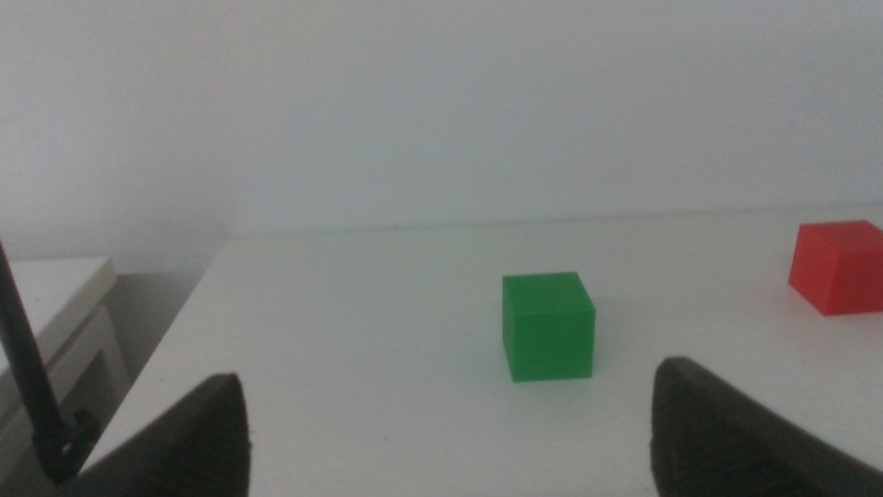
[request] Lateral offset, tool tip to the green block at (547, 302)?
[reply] For the green block at (547, 302): 66 millimeters to the right.
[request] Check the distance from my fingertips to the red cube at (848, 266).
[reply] About 446 millimeters straight-line.
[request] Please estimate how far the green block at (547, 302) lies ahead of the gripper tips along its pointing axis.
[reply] Approx. 272 millimeters.
